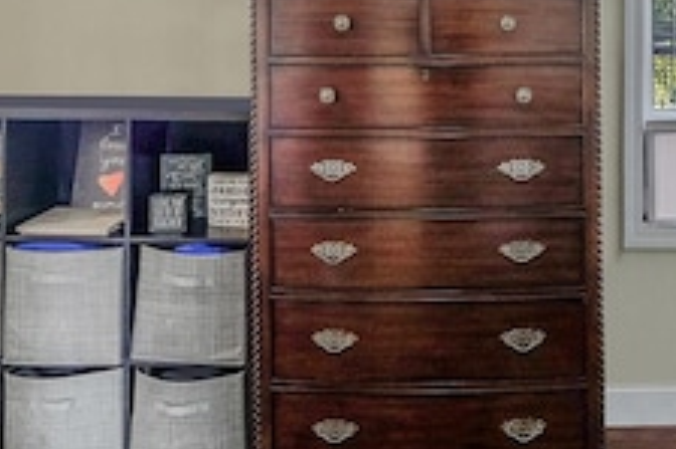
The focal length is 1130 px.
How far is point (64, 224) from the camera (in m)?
3.365
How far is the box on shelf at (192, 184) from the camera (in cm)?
340.4
